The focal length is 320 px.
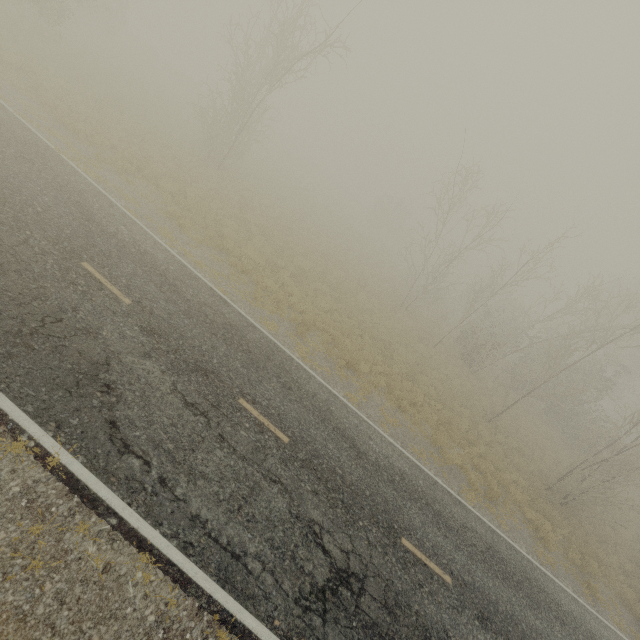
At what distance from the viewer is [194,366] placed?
8.73m

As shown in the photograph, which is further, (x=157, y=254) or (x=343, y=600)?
(x=157, y=254)

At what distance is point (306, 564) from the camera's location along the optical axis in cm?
676

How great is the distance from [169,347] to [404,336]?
16.8m

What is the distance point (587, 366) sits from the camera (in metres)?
25.8

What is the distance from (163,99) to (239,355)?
29.6m

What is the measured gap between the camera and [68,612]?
178 inches

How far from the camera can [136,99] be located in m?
23.9

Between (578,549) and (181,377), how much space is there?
1849 cm

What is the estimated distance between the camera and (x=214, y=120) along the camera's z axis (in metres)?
22.2

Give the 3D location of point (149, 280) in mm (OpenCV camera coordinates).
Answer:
(-5420, -1256, 10172)

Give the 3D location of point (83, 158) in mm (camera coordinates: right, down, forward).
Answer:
(-9752, -6660, 13195)

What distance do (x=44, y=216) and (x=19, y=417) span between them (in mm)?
6644

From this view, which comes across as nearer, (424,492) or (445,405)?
(424,492)

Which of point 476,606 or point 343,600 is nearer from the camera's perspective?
point 343,600

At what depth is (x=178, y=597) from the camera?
17.4 feet

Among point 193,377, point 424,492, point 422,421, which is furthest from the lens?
point 422,421

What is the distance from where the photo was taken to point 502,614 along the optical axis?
9.00 m

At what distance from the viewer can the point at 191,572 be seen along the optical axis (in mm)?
5551

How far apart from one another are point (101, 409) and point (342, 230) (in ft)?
109

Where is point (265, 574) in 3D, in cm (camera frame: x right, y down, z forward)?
(-105, 492, 618)

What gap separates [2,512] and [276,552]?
466 centimetres

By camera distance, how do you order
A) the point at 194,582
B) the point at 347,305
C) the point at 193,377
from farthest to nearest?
the point at 347,305 → the point at 193,377 → the point at 194,582
